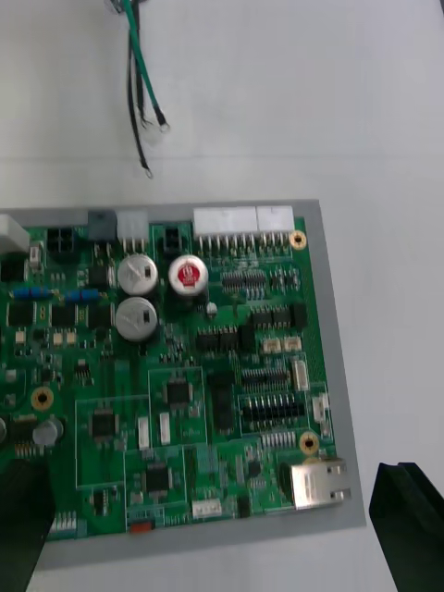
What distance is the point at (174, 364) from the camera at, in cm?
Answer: approx. 17.2 cm
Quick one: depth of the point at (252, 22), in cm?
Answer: approx. 40.5 cm
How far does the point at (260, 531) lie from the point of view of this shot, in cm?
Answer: approx. 16.0 cm
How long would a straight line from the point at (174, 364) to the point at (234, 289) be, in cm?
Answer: approx. 4.6 cm
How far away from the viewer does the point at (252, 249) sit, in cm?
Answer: approx. 18.1 cm
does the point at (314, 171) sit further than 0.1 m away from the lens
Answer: yes
